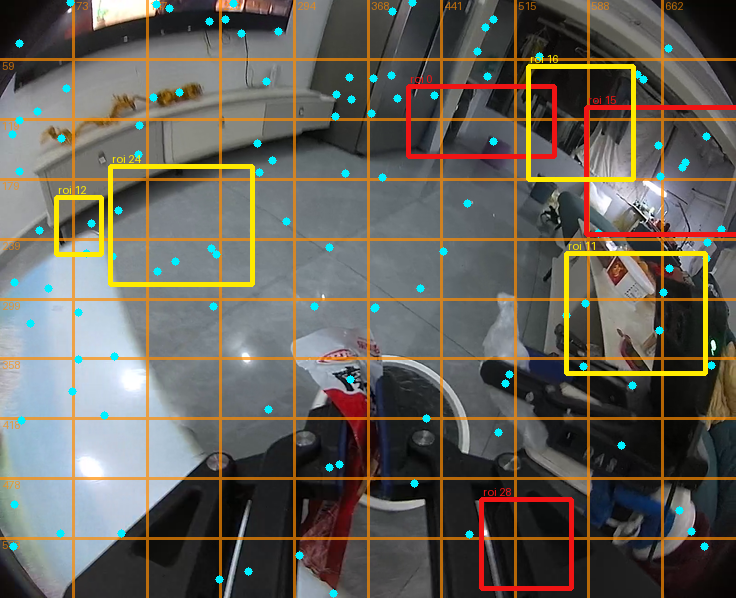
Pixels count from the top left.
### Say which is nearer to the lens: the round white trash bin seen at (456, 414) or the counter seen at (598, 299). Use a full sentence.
Measured from the camera, the closer of the round white trash bin seen at (456, 414) and the counter seen at (598, 299) is the round white trash bin.

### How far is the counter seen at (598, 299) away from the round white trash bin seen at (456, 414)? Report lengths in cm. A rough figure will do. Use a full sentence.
Measured point to point, the counter seen at (598, 299) and the round white trash bin seen at (456, 414) are 52 centimetres apart.

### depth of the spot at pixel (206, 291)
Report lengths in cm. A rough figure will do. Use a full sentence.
In this image, the depth of the spot at pixel (206, 291) is roughly 76 centimetres.

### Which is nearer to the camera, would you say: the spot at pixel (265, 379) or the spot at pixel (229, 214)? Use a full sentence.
Looking at the spot at pixel (265, 379) and the spot at pixel (229, 214), what sits nearer the lens is the spot at pixel (265, 379).

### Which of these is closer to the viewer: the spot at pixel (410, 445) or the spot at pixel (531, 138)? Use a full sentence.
Checking the spot at pixel (410, 445) against the spot at pixel (531, 138), the one with less depth is the spot at pixel (410, 445).

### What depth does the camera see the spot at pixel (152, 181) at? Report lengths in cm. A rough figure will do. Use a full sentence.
In camera coordinates, the spot at pixel (152, 181) has a depth of 104 centimetres.

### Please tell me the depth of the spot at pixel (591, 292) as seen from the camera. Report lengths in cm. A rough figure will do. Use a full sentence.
The scene depth at the spot at pixel (591, 292) is 70 centimetres.

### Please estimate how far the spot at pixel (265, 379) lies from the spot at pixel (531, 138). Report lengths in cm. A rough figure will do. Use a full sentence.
The 3D distance between the spot at pixel (265, 379) and the spot at pixel (531, 138) comes to 395 centimetres.

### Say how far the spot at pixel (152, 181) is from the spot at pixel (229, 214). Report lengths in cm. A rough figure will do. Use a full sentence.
The spot at pixel (152, 181) and the spot at pixel (229, 214) sit about 61 centimetres from each other.

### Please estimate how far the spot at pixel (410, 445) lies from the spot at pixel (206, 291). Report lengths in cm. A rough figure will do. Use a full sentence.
Between the spot at pixel (410, 445) and the spot at pixel (206, 291), the distance is 85 centimetres.

